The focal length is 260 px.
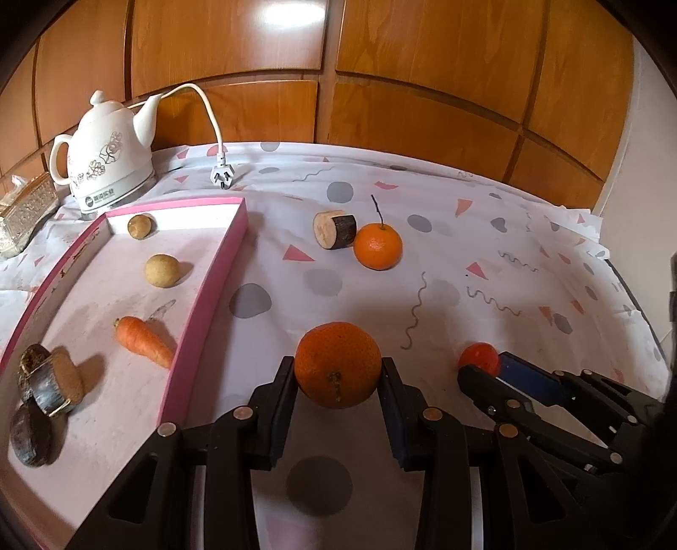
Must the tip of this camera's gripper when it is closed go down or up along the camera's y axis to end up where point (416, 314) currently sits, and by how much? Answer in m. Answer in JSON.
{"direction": "up", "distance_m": 0.020}

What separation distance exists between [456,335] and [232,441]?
0.166 metres

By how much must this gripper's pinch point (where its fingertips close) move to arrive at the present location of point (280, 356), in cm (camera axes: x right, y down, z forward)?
(-3.2, 0.1, 1.5)

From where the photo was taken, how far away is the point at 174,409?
0.313 ft

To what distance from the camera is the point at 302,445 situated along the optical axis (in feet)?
0.364

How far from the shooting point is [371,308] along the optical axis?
0.183 metres

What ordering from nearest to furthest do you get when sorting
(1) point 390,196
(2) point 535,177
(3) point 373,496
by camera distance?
(3) point 373,496 → (1) point 390,196 → (2) point 535,177

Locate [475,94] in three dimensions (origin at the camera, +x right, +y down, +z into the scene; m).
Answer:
(0.243, -0.350, 0.301)

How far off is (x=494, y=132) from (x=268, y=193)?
42.9 centimetres

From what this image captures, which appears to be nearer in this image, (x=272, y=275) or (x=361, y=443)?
(x=361, y=443)

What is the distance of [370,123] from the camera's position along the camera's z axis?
1.191ft

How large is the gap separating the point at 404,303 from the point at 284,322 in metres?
0.091

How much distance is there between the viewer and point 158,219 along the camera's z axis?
0.213 metres

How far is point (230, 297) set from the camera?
17.0cm

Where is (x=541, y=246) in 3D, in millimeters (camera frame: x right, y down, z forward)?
(322, -75, 308)

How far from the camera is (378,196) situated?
0.290 meters

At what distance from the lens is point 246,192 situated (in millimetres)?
255

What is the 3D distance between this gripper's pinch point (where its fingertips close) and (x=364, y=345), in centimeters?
3.1

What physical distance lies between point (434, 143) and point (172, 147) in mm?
470

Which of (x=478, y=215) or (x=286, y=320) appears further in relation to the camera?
(x=478, y=215)

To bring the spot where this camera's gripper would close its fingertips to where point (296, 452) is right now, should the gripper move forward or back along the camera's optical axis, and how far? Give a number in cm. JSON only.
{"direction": "back", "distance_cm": 2.3}

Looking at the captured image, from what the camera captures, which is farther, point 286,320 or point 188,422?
point 286,320

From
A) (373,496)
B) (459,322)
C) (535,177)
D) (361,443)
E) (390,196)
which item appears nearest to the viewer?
(373,496)

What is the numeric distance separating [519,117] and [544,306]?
387 millimetres

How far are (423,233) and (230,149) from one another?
0.319 metres

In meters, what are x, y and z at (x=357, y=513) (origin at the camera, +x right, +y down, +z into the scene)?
(0.010, 0.101, 0.088)

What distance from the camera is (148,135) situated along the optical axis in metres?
0.254
